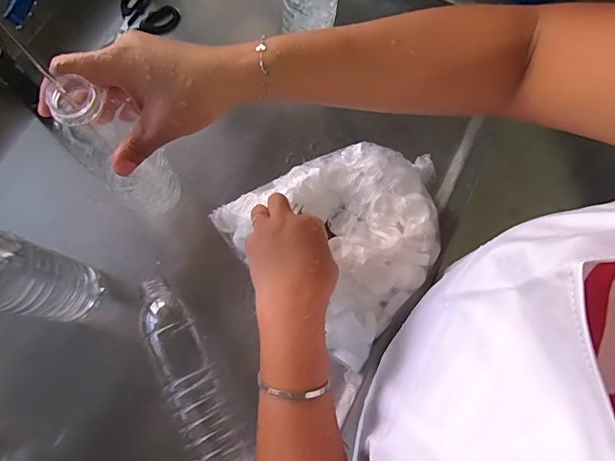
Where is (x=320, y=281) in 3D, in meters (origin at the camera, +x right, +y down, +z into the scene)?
(0.010, 0.041, 0.336)

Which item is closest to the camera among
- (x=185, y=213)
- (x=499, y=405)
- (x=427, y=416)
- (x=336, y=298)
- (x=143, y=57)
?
(x=499, y=405)

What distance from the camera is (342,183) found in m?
0.478

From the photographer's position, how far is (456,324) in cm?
27.5

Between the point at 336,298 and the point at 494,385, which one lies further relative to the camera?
the point at 336,298

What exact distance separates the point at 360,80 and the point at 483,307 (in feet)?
0.585

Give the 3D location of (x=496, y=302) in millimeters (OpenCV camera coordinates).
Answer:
(110, 42, 247)

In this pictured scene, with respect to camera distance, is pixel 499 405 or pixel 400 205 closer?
pixel 499 405

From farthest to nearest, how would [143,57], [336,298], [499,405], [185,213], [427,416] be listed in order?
[185,213] > [336,298] > [143,57] > [427,416] > [499,405]

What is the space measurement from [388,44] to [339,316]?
0.833 feet

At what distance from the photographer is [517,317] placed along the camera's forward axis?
0.228 m

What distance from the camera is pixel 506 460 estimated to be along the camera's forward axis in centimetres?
19.1

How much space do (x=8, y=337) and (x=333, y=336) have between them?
35.6 centimetres

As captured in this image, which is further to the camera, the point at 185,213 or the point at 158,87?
the point at 185,213

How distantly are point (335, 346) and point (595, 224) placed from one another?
27.0cm

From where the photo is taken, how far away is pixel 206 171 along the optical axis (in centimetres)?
51.9

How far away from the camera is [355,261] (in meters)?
0.437

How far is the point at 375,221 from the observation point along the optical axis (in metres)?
0.468

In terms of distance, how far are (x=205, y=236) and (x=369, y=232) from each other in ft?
0.637

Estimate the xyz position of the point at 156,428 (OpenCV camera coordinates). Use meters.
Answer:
(-0.161, 0.210, 0.450)

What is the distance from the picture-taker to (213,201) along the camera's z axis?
0.519m

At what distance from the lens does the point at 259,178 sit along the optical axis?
53.2 cm

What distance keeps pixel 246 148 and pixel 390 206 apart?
193mm
